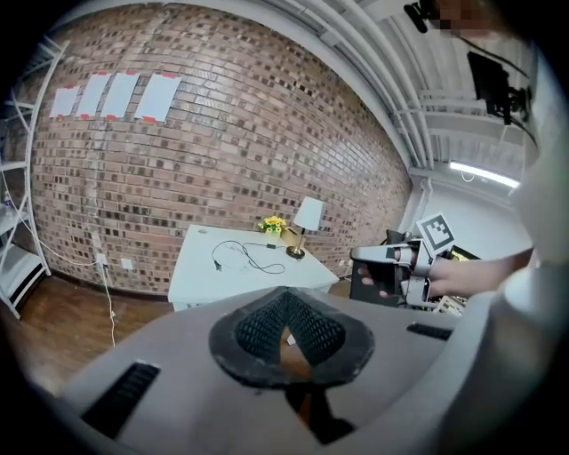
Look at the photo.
[request] which one is more distant point [182, 185] or point [293, 179]
Tell me briefly.
[reply] Between point [293, 179] and point [182, 185], the one that lies farther from the camera is point [293, 179].
[request] Looking at this photo, is point [221, 176] or point [356, 132] farther from where the picture was taken? Tell me briefly.
[reply] Given point [221, 176] and point [356, 132], the farther one from the lens is point [356, 132].
[request] How far are point [182, 185] and point [356, 132] from each other, in cm? Tell me briefly.
[reply] A string stretched from point [182, 185] to point [356, 132] would measure 161.0 centimetres.
[request] I need to know: is point [289, 183] over 62 centimetres from the camera? Yes or no?
[reply] yes
[request] For point [328, 150] and point [276, 232], which is farther from the camera? Tell me briefly.
[reply] Of point [328, 150] and point [276, 232], the one sitting further away is point [328, 150].
